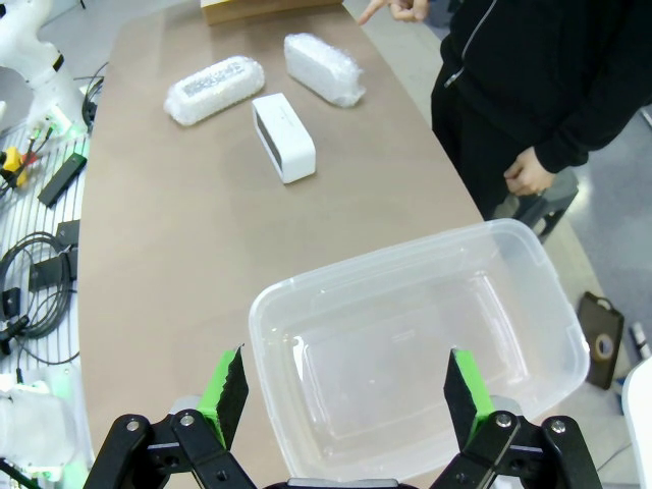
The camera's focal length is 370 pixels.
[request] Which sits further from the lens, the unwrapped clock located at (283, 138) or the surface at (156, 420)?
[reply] Between the surface at (156, 420) and the unwrapped clock located at (283, 138), the more distant from the lens is the unwrapped clock located at (283, 138).
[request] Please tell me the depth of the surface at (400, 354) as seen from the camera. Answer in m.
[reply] From where the picture was taken, the surface at (400, 354) is about 0.419 m away.
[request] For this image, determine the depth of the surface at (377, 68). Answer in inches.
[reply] From the lens, the surface at (377, 68) is about 25.6 in away.
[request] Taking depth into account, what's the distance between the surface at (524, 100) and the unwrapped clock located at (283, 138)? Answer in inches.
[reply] Between the surface at (524, 100) and the unwrapped clock located at (283, 138), the distance is 16.2 in.
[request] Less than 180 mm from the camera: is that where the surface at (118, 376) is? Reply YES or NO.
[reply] NO.
